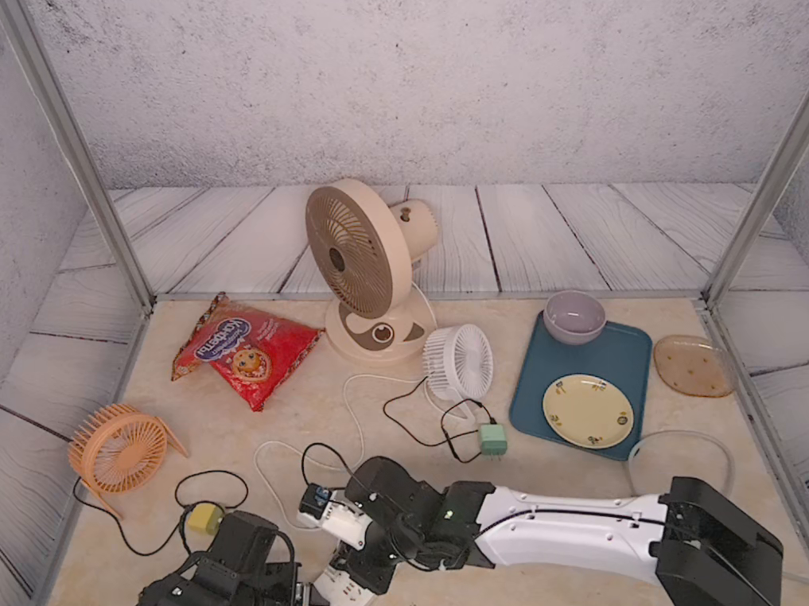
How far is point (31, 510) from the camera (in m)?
0.890
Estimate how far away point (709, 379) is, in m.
1.098
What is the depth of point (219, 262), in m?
1.215
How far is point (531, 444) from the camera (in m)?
1.005
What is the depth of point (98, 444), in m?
0.859
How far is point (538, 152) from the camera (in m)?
1.036
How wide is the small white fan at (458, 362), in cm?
14.1
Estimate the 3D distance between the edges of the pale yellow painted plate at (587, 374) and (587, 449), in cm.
13.7
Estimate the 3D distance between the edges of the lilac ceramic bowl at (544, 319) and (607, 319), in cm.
11.4
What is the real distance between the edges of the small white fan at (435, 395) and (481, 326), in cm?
14.8
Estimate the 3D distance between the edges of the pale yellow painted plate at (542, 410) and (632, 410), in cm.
15.6
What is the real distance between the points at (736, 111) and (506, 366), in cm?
56.2
